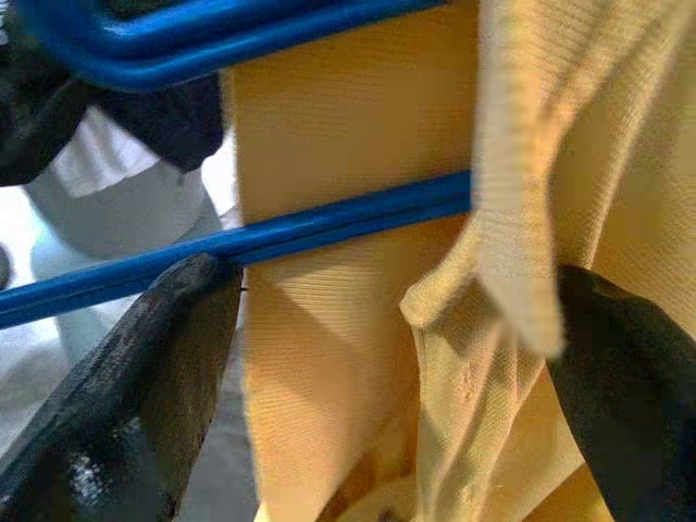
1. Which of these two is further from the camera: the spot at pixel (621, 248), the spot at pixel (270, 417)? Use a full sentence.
Seen from the camera, of the spot at pixel (621, 248) and the spot at pixel (270, 417) the further one is the spot at pixel (270, 417).
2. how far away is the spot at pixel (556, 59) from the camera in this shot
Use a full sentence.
In camera coordinates, the spot at pixel (556, 59) has a depth of 6.1 cm.
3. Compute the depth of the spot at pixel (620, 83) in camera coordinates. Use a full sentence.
The z-distance from the camera to the spot at pixel (620, 83) is 6.6 cm.
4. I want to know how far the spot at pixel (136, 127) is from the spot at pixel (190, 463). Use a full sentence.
The distance of the spot at pixel (136, 127) from the spot at pixel (190, 463) is about 43.6 cm.
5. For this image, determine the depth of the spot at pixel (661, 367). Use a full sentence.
The spot at pixel (661, 367) sits 6.3 cm from the camera.
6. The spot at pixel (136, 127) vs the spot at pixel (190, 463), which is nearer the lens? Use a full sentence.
Comparing the spot at pixel (136, 127) and the spot at pixel (190, 463), the smaller distance from the camera belongs to the spot at pixel (190, 463).
